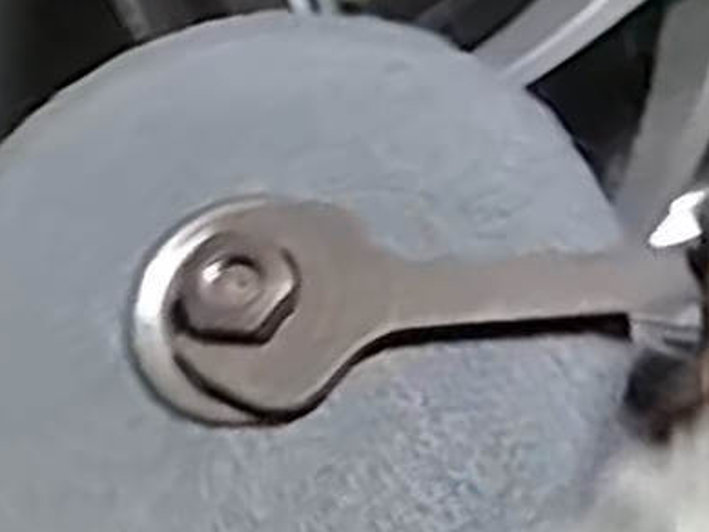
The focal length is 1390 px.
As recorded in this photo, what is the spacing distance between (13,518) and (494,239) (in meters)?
0.11

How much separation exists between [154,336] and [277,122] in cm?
5.5

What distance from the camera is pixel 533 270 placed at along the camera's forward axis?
271 millimetres

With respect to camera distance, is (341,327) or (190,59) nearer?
(341,327)

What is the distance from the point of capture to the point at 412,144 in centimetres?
29.4

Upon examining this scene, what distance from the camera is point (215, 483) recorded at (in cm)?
26.6

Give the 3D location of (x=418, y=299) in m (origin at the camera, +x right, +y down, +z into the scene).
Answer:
(0.012, 0.007, 0.269)

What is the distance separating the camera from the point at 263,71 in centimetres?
30.7

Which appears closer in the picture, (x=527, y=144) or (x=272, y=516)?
(x=272, y=516)

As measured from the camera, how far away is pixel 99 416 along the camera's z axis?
27.5cm

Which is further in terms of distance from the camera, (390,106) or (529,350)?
(390,106)

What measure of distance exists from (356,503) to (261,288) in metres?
0.05

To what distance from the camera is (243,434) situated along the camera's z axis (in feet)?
0.88

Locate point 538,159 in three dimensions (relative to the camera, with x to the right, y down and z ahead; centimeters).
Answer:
(3.8, -2.2, 29.1)

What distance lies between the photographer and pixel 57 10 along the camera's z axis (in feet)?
2.94

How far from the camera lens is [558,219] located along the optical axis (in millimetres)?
281

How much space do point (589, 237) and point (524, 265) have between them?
0.66 inches

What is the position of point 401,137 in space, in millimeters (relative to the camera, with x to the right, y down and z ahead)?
(10, -27, 295)

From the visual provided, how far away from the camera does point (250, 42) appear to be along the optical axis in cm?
31.3

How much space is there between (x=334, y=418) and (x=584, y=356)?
0.05m

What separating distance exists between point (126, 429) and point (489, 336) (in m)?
0.07
